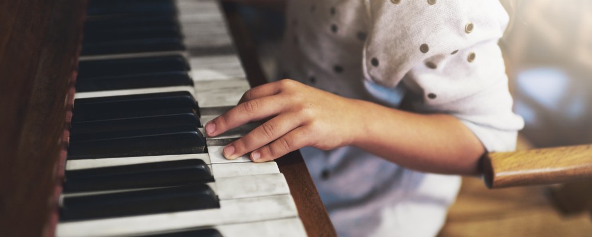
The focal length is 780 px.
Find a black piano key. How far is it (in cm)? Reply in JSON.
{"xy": [139, 202], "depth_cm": 46.9}
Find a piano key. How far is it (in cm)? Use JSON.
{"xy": [219, 186], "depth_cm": 49.1}
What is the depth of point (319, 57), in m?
0.691
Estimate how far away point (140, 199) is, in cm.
47.1
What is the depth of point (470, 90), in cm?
57.7
